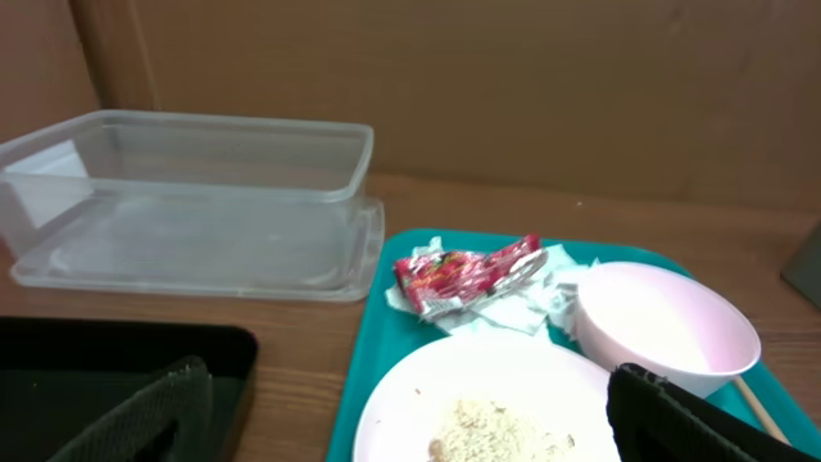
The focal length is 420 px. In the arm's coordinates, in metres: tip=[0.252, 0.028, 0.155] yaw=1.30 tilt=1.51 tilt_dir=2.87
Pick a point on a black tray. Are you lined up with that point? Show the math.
Black tray: pixel (78, 365)
Spot straight below the gripper: below the image
Error right in the image ≈ -0.220 m
Error up in the image ≈ 0.133 m
Image right, in the arm's axes = (cos(yaw), sin(yaw)) = (cos(1.30), sin(1.30)) = (0.267, 0.964)
Image up, in the arm's axes = (-sin(yaw), cos(yaw)) = (-0.964, 0.267)
Move = error right × image right + error up × image up = -0.220 × (0.267, 0.964) + 0.133 × (-0.964, 0.267) = (-0.187, -0.177) m
Goal = tip + move = (0.252, 0.028) + (-0.187, -0.177) = (0.065, -0.149) m
Distance to move = √((-0.187)² + (-0.177)²) = 0.257 m
Lined up (within 0.02 m)? 0.257 ≥ 0.02, so no
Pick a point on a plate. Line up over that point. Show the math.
Plate: pixel (508, 367)
Spot straight below the gripper: below the image
Error right in the image ≈ 0.081 m
Error up in the image ≈ 0.147 m
Image right, in the arm's axes = (cos(yaw), sin(yaw)) = (cos(1.30), sin(1.30)) = (0.267, 0.964)
Image up, in the arm's axes = (-sin(yaw), cos(yaw)) = (-0.964, 0.267)
Move = error right × image right + error up × image up = 0.081 × (0.267, 0.964) + 0.147 × (-0.964, 0.267) = (-0.120, 0.117) m
Goal = tip + move = (0.252, 0.028) + (-0.120, 0.117) = (0.132, 0.145) m
Distance to move = √((-0.120)² + 0.117²) = 0.168 m
Lined up before moving (within 0.02 m)? 0.168 ≥ 0.02, so no
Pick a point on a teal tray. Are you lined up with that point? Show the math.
Teal tray: pixel (394, 334)
Spot straight below the gripper: below the image
Error right in the image ≈ -0.004 m
Error up in the image ≈ 0.182 m
Image right, in the arm's axes = (cos(yaw), sin(yaw)) = (cos(1.30), sin(1.30)) = (0.267, 0.964)
Image up, in the arm's axes = (-sin(yaw), cos(yaw)) = (-0.964, 0.267)
Move = error right × image right + error up × image up = -0.004 × (0.267, 0.964) + 0.182 × (-0.964, 0.267) = (-0.177, 0.045) m
Goal = tip + move = (0.252, 0.028) + (-0.177, 0.045) = (0.075, 0.073) m
Distance to move = √((-0.177)² + 0.045²) = 0.183 m
Lined up (within 0.02 m)? 0.183 ≥ 0.02, so no
